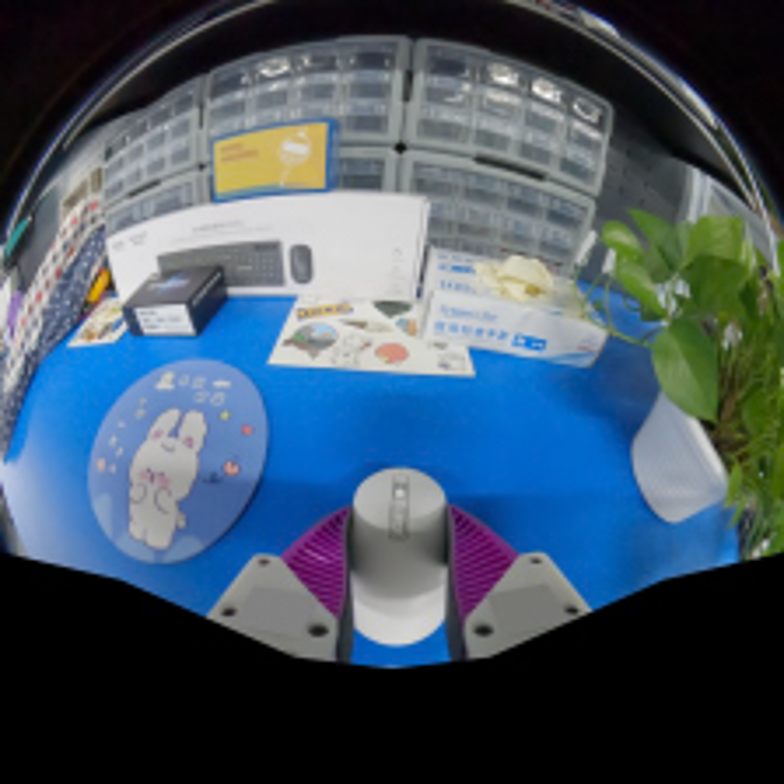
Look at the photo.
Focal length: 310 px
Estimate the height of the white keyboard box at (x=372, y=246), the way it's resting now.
around 13.4 cm
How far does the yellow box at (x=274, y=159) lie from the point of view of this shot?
around 24.1 cm
